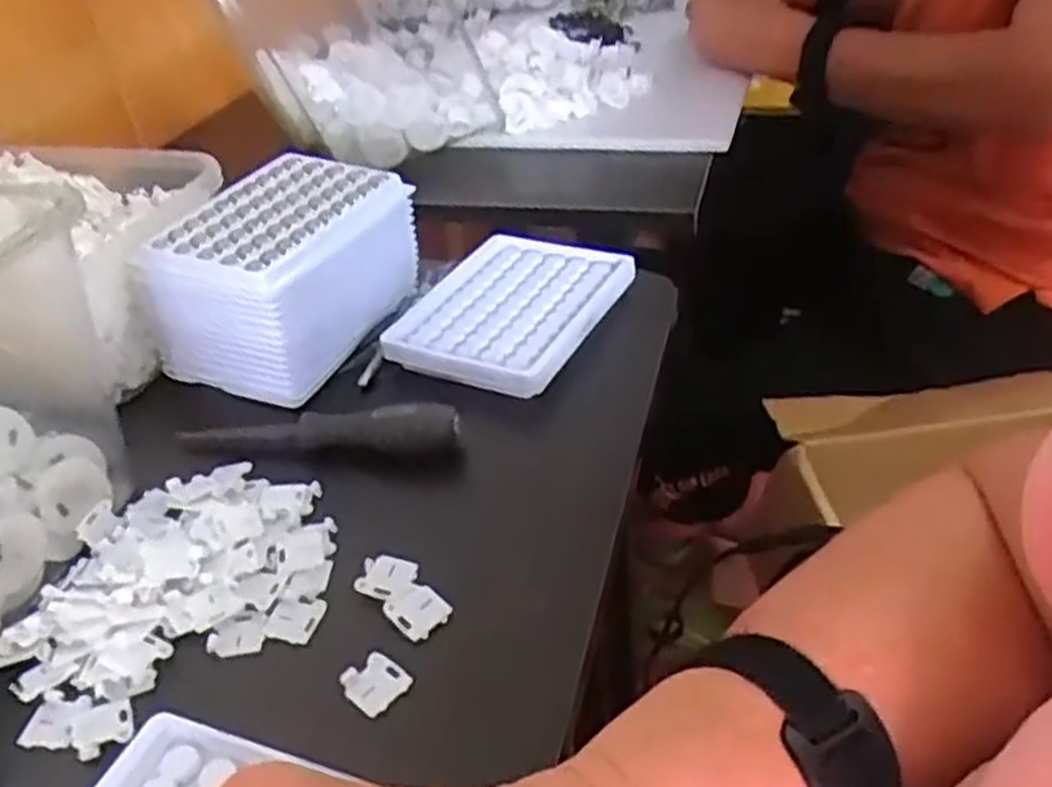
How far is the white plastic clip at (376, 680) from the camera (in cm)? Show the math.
Opposite edges: (353, 705), (398, 664)
Physical size ≈ 2.3 cm
Size in pixels = sqrt((398 - 353)^2 + (705 - 664)^2) = 61 px
Focal length ≈ 890 px
Distance from the camera = focal length * physical size / size in pixels = 890 * 2.3 / 61 = 33.6 cm
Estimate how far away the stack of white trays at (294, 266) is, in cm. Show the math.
Opposite edges: (135, 271), (417, 271)
Physical size ≈ 15.9 cm
Size in pixels = 417 - 135 = 282 px
Distance from the camera = focal length * physical size / size in pixels = 890 * 15.9 / 282 = 50.2 cm
